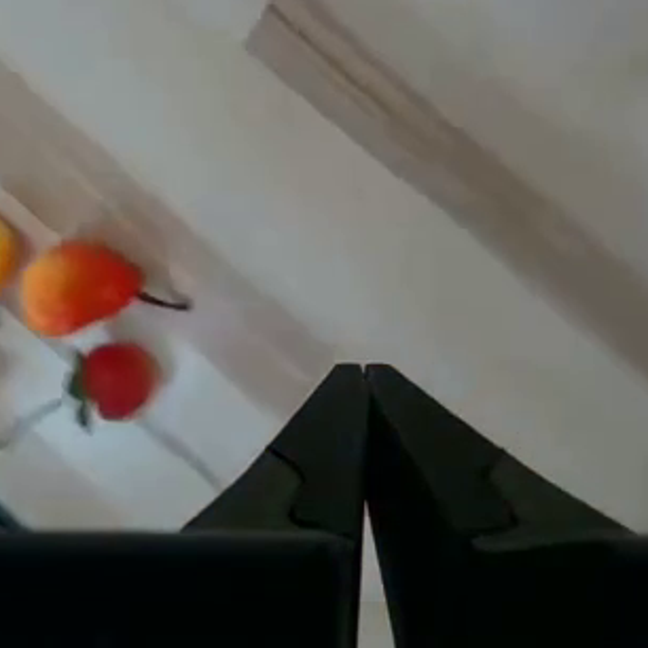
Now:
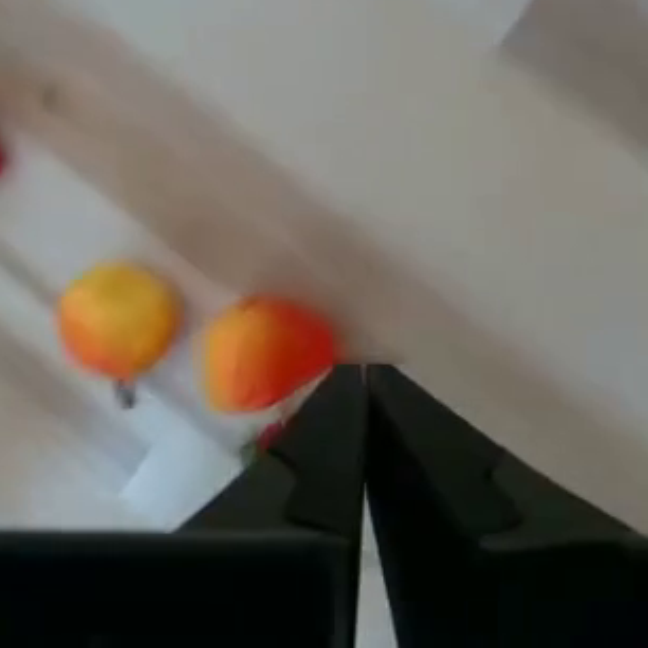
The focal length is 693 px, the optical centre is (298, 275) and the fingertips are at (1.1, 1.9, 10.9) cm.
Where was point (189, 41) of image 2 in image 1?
[11, 25]
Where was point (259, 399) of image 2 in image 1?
[65, 326]
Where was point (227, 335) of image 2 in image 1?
[39, 274]
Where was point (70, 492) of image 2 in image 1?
out of view
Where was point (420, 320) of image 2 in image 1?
[201, 268]
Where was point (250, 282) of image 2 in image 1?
[72, 228]
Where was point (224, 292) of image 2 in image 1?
[51, 233]
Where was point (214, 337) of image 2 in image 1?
[33, 275]
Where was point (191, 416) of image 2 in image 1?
[37, 335]
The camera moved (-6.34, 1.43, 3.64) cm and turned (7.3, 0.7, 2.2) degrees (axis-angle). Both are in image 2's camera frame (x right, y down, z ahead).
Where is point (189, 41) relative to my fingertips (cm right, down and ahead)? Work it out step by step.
Match in image 1: (11, 25)
Lens distortion: small
With the camera's turn undone = (11, 25) rotated by (-7.3, -0.7, -2.2) degrees = (4, 131)
Shift in x = 4 - 189 = -185 px
Pixels from centre = 4 - 298 = -294 px
Depth = (focal length * move right - pixels from centre * move ahead) / shift = (693 * (-6.34) - (-294) * 3.64) / (-185) = (-4393.62 - (-1070.16)) / (-185) = -3323.46 / (-185) = 18.0 cm
Right of the camera = (x - centre x) * depth / focal length = (189 - 298) * 18.0 / 693 = -2.8 cm
Down from the camera = (y - centre y) * depth / focal length = (41 - 275) * 18.0 / 693 = -6.1 cm
Offset = (right, down, depth) - fingertips = (-2.8, -6.1, 18.0) - (1.1, 1.9, 10.9) = (-3.9, -8.0, 7.1) cm
If I closed now, would that point be between the fingertips? no
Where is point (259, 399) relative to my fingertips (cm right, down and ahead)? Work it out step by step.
Match in image 1: (65, 326)
Lens distortion: small
With the camera's turn undone = (65, 326) rotated by (-7.3, -0.7, -2.2) degrees = (55, 426)
Shift in x = 55 - 259 = -204 px
Pixels from centre = 55 - 298 = -243 px
Depth = (focal length * move right - pixels from centre * move ahead) / shift = (693 * (-6.34) - (-243) * 3.64) / (-204) = (-4393.62 - (-884.52)) / (-204) = -3509.1 / (-204) = 17.2 cm
Right of the camera = (x - centre x) * depth / focal length = (259 - 298) * 17.2 / 693 = -1.0 cm
Down from the camera = (y - centre y) * depth / focal length = (399 - 275) * 17.2 / 693 = 3.1 cm
Offset = (right, down, depth) - fingertips = (-1.0, 3.1, 17.2) - (1.1, 1.9, 10.9) = (-2.1, 1.2, 6.3) cm
If I closed now, would that point be between the fingertips? no
